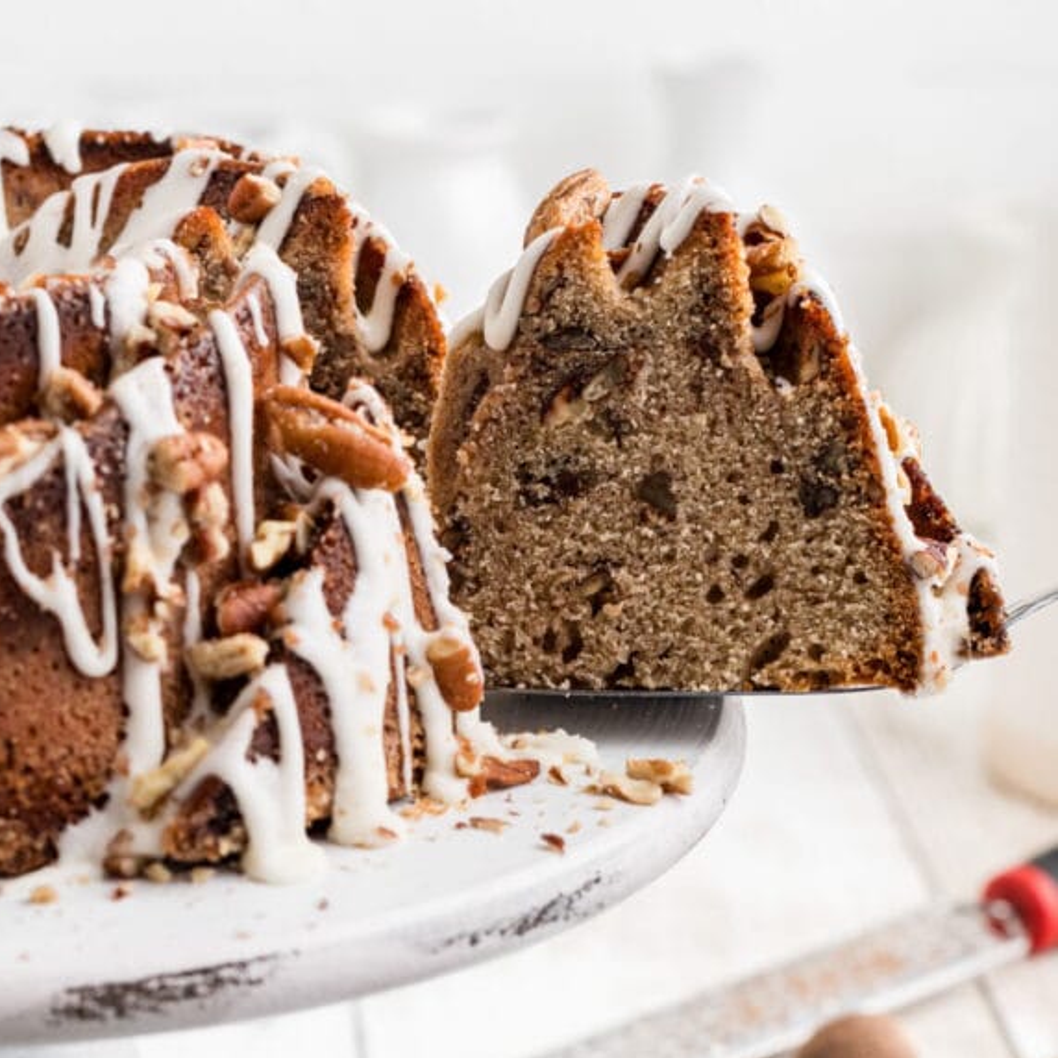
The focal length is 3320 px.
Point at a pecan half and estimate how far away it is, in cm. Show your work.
Location: (332, 439)
Endpoints: (259, 400), (405, 479)
Apparent span = √((405 - 259)² + (479 - 400)²) = 166 px
Real span ≈ 2.8 cm
Depth = focal length × real span / apparent span = 3320 × 2.8 / 166 = 56.0 cm
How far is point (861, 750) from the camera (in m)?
1.112
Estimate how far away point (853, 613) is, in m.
0.616
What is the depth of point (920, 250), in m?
1.263
